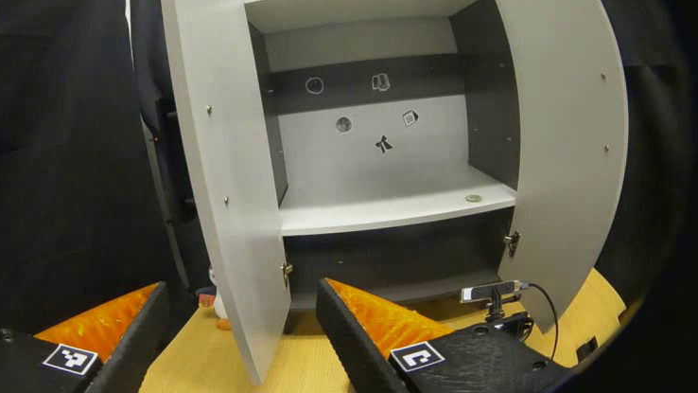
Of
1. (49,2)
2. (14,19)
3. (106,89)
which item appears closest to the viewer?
(14,19)

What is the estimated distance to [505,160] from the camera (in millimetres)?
595

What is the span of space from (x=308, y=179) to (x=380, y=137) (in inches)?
8.85

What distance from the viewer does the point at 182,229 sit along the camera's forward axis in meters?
1.10

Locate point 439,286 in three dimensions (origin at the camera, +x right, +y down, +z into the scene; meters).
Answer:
(0.201, 0.213, 0.598)

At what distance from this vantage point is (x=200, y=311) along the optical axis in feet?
2.41

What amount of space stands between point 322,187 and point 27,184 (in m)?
0.79

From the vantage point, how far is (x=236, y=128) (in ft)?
1.03

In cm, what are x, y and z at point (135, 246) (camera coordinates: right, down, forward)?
(-72.0, 23.1, 85.6)

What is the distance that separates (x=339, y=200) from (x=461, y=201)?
0.26 meters

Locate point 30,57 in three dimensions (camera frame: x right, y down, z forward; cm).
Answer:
(-79.5, -39.6, 36.4)

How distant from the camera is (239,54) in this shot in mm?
344

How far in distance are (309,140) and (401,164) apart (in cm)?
25.4

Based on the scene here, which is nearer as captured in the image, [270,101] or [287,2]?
[287,2]

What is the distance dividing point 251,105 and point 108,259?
81.0 centimetres

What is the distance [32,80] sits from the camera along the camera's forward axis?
1.295 feet

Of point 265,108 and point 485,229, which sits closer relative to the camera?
point 265,108

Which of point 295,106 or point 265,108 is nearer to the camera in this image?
point 265,108

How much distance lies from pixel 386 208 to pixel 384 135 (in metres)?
0.26

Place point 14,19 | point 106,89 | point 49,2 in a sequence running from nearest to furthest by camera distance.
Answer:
point 14,19 → point 49,2 → point 106,89

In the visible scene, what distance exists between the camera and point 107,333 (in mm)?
74

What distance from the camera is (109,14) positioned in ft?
1.97

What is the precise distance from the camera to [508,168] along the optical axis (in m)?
0.59
